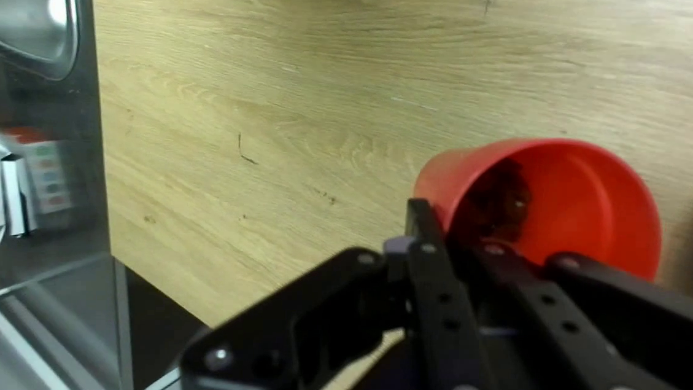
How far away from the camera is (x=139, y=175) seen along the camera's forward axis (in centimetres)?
63.5

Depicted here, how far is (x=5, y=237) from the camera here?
1100 millimetres

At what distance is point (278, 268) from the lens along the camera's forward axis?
1.679 feet

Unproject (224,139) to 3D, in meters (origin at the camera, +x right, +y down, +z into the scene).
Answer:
(-0.136, -0.062, 0.501)

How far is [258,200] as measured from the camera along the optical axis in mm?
498

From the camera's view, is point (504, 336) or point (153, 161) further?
point (153, 161)

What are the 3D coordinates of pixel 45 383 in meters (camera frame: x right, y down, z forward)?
(-0.768, 0.481, 1.153)

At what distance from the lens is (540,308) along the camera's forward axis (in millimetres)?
95

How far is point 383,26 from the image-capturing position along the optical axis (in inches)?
13.94

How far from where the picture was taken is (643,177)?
0.923 ft

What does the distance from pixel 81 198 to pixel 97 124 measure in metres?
0.190

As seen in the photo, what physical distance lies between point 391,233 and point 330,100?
0.132 meters

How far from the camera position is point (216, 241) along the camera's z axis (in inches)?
22.41

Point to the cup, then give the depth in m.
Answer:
[599, 206], 0.178 m

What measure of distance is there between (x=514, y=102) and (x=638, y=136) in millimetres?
77

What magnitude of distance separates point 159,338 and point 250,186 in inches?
27.86

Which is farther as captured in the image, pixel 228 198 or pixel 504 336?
pixel 228 198

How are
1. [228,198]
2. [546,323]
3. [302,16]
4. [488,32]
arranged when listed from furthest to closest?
1. [228,198]
2. [302,16]
3. [488,32]
4. [546,323]
